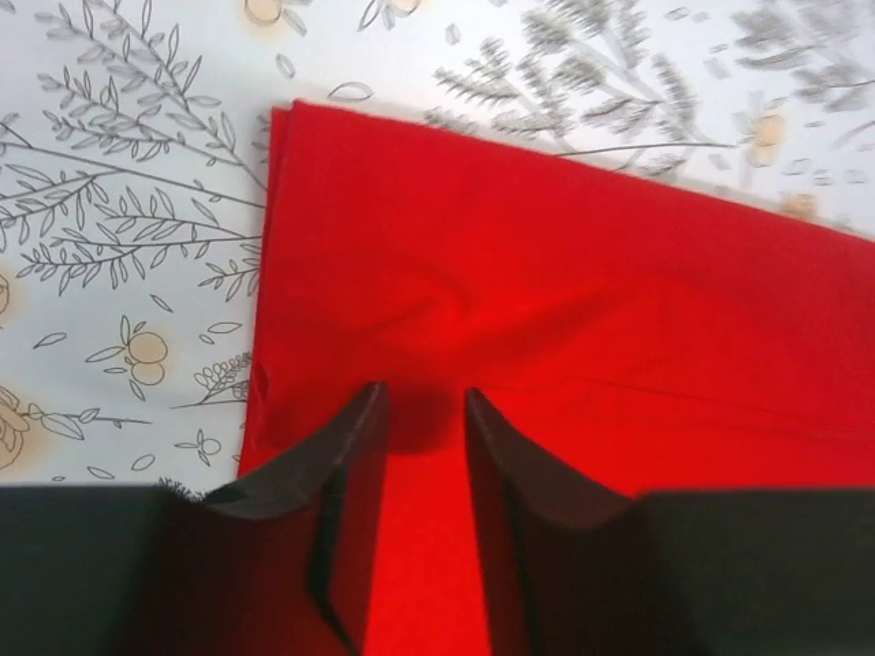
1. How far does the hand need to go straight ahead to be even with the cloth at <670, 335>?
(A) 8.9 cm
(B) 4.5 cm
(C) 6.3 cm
B
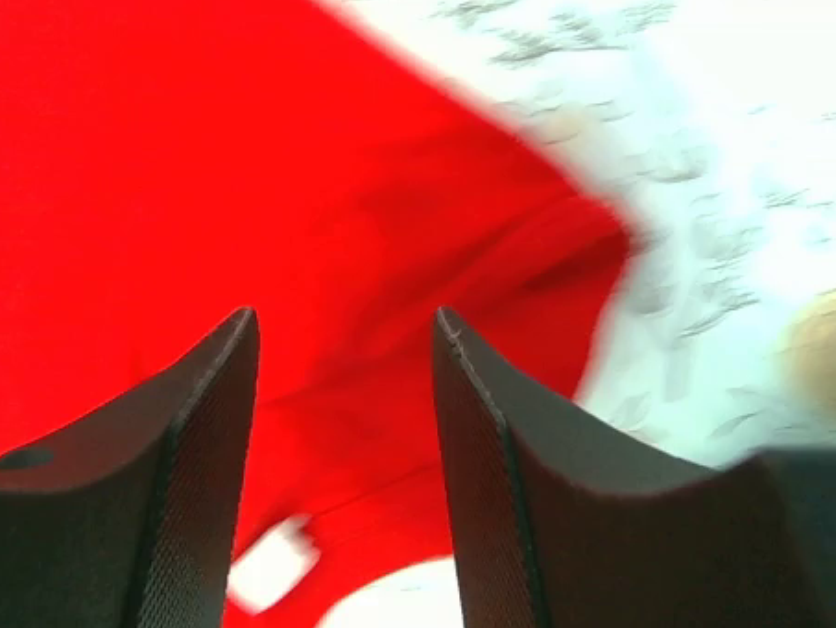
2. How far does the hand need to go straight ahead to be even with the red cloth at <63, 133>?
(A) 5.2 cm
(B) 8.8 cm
B
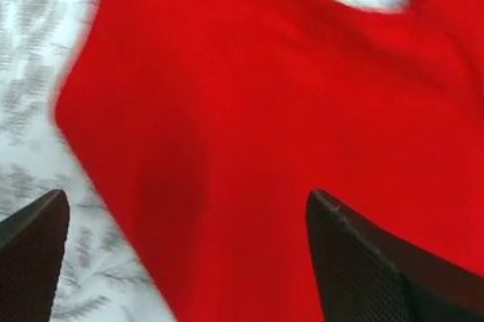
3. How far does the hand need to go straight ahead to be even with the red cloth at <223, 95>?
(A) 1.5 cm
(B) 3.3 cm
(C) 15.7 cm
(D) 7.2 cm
D
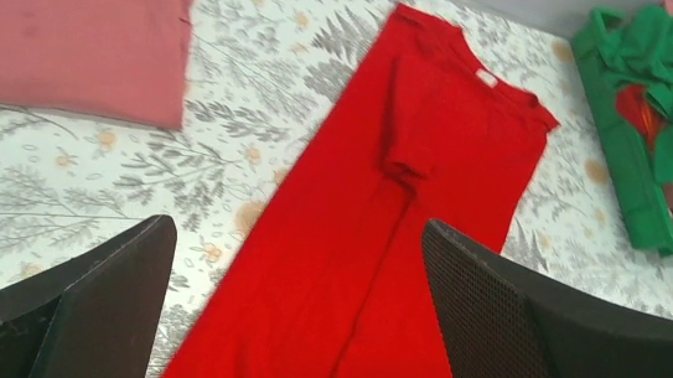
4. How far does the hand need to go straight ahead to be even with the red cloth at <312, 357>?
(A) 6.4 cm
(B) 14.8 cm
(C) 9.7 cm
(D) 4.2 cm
A
